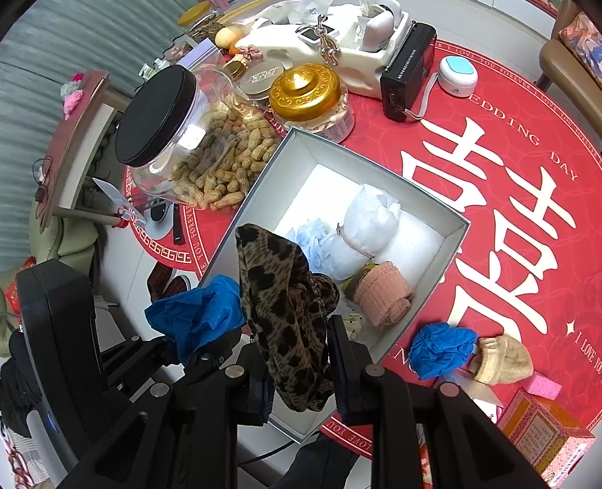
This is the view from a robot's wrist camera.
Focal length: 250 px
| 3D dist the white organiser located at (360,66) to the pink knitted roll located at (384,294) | 28cm |
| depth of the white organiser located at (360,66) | 25cm |
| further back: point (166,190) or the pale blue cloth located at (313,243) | the pale blue cloth located at (313,243) |
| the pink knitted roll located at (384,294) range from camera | 24cm |
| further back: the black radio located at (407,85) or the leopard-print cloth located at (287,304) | the black radio |
